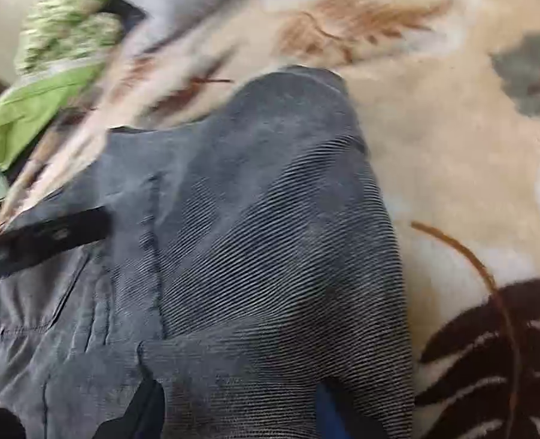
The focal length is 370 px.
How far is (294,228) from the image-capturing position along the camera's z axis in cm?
13.4

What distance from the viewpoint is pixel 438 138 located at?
14.2 centimetres

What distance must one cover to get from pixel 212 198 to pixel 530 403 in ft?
0.485

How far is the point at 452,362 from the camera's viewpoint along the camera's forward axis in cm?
9.6

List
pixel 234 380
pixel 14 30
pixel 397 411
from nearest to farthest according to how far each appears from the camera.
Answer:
pixel 397 411 < pixel 234 380 < pixel 14 30

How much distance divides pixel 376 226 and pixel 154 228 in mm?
117

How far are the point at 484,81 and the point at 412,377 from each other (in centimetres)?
12.9

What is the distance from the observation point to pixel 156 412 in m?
0.094

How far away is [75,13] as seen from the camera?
590mm

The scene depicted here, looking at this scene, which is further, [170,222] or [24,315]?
[24,315]

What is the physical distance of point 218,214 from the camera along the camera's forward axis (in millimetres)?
160

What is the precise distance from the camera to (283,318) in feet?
0.392

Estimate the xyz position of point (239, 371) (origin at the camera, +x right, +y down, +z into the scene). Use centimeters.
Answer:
(-1.0, 5.3, 12.0)

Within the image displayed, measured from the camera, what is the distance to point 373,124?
0.171 meters

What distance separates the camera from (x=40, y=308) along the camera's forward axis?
24.5 centimetres

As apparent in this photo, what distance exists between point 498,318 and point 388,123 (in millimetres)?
104

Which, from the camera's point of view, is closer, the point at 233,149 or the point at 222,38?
the point at 233,149

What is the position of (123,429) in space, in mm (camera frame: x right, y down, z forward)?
(-38, 53, 78)

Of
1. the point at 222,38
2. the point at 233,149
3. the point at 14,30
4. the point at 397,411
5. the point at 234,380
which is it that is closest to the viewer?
the point at 397,411

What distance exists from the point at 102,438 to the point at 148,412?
1.7 centimetres

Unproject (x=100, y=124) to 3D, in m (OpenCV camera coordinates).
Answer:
(-0.242, -0.148, 0.491)

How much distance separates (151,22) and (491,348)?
1.941 feet
